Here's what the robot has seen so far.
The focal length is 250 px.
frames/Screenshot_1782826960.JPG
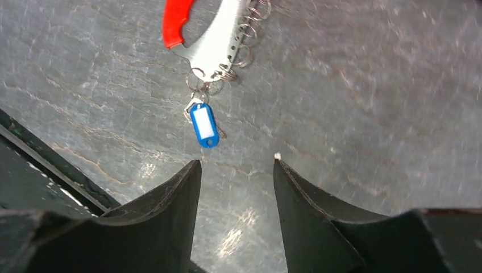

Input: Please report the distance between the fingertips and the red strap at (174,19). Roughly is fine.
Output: The fingertips are 18 centimetres from the red strap at (174,19).
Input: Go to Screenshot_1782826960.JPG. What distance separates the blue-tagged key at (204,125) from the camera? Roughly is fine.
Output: Maybe 26 centimetres.
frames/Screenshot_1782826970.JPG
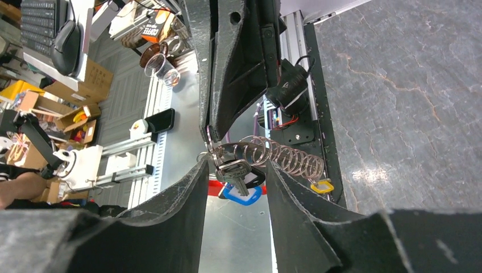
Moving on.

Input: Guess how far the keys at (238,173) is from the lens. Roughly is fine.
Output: About 17 centimetres.
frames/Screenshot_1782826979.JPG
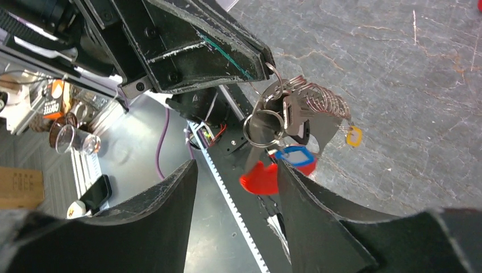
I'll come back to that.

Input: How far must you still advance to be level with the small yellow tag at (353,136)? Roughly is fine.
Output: That'd be 18 centimetres.
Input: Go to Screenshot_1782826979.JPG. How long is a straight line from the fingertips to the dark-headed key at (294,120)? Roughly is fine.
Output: I estimate 4 centimetres.
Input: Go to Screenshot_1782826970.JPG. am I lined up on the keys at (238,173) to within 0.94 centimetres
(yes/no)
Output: no
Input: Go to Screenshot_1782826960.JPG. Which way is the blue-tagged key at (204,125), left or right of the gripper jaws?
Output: I'm going with left.
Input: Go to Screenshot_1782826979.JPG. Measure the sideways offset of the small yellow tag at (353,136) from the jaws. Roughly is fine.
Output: Approximately 20 centimetres right.
